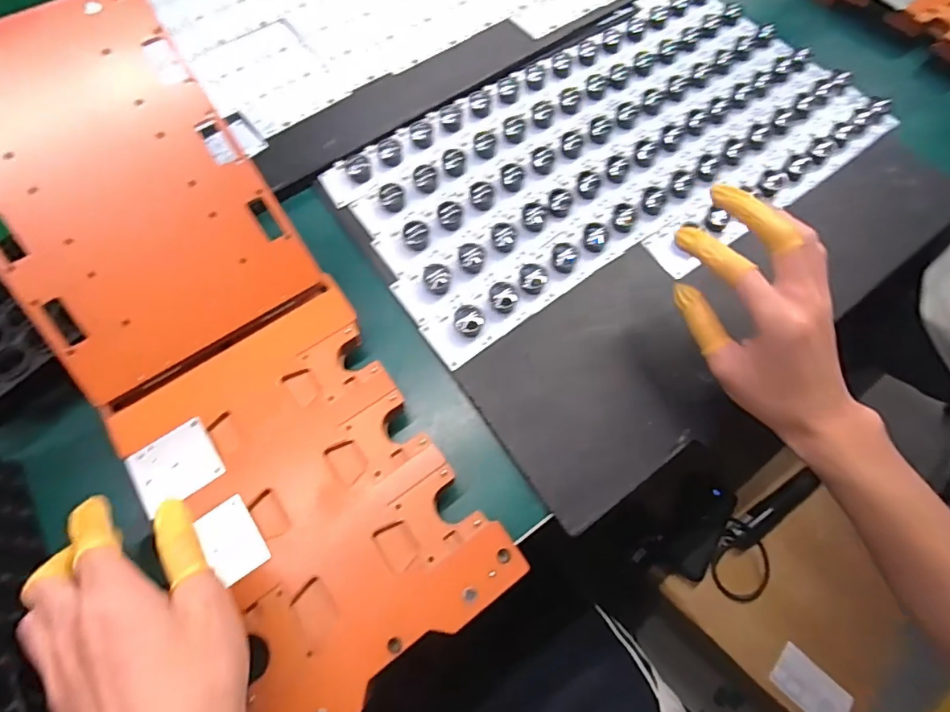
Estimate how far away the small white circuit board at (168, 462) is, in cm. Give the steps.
Opposite edges: (136, 490), (213, 444)
True size ~ 5.6 cm
Size in the image = sqrt((213 - 136)**2 + (490 - 444)**2) = 90 px
Focal length ~ 520 px
Depth = focal length * true size / size in the image = 520 * 5.6 / 90 = 32.4 cm
